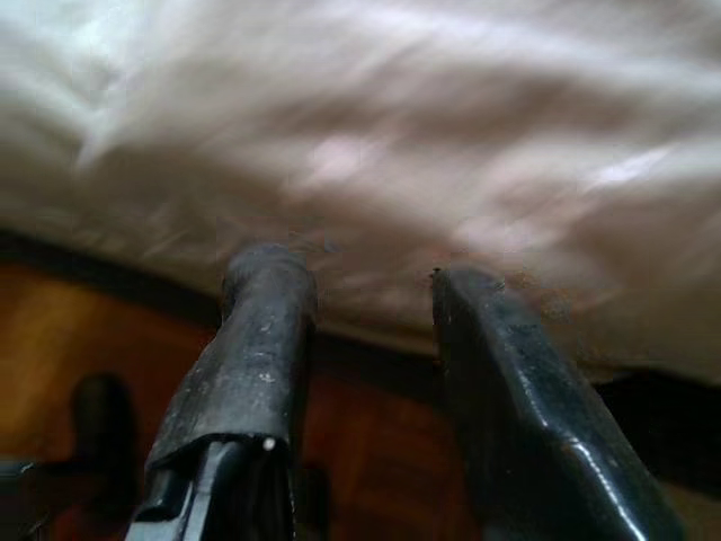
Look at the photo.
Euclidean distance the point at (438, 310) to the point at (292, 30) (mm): 107
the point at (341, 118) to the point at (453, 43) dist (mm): 42
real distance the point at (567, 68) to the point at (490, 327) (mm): 106
